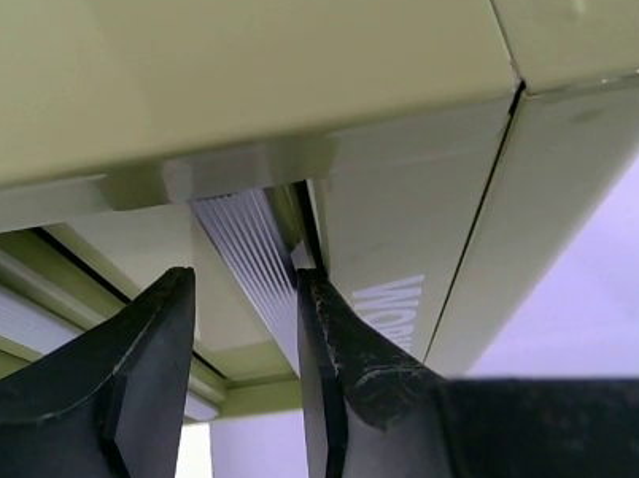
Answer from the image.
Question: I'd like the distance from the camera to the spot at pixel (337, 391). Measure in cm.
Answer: 8 cm

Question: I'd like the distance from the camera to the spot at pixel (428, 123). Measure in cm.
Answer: 8 cm

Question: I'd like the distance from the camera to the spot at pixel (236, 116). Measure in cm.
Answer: 8 cm

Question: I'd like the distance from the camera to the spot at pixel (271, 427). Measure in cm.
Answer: 66 cm

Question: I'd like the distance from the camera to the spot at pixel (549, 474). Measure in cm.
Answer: 3 cm

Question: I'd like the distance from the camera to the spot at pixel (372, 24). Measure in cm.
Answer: 8 cm

